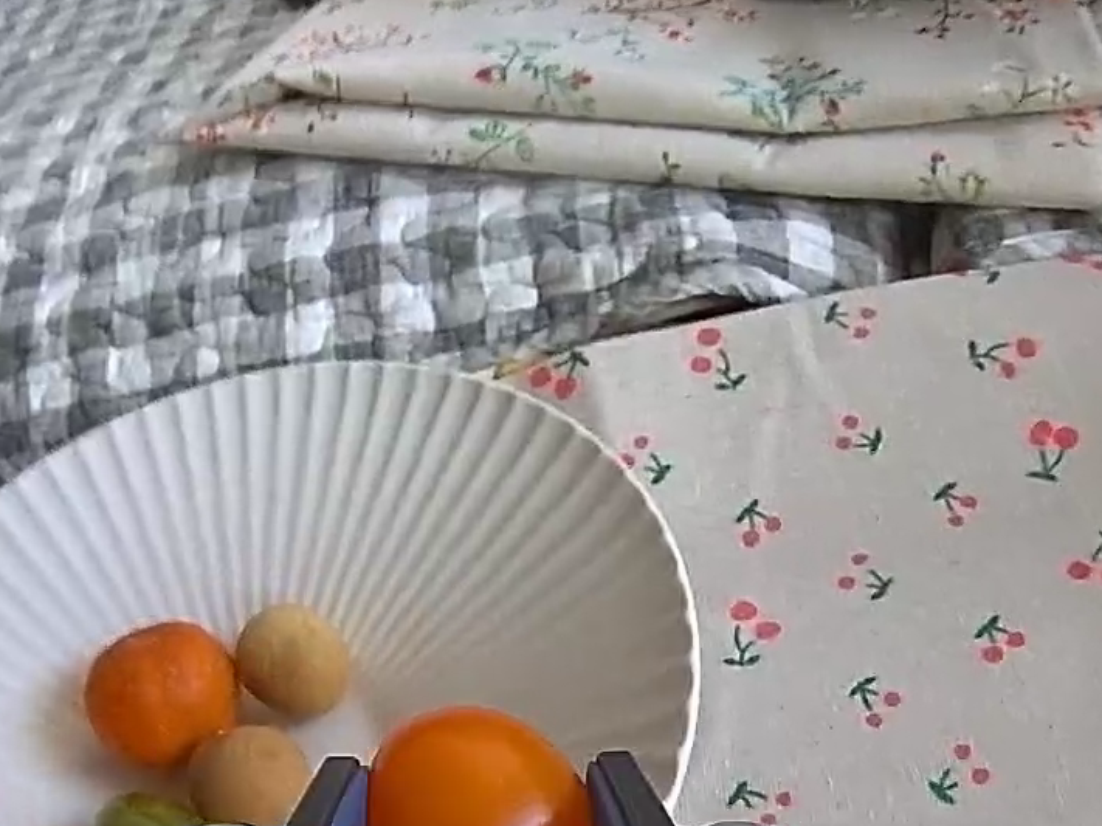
[request] What's the tan fruit at (293, 660)'s width (millimeters)?
[reply] 28
[request] Who is nearer to the camera, the smooth orange tomato-like fruit at (475, 814) or the white ribbed plate?
[reply] smooth orange tomato-like fruit
[request] Find the depth of the tan fruit at (293, 660). In millimeters, please.
[reply] 260
[request] How far would I have to move to get from the smooth orange tomato-like fruit at (475, 814) to the small orange fruit at (165, 688) in a straight line (millimeters)?
[reply] 146
[request] Estimate the distance from the camera to the small orange fruit at (165, 688). In millimeters, please.
[reply] 255
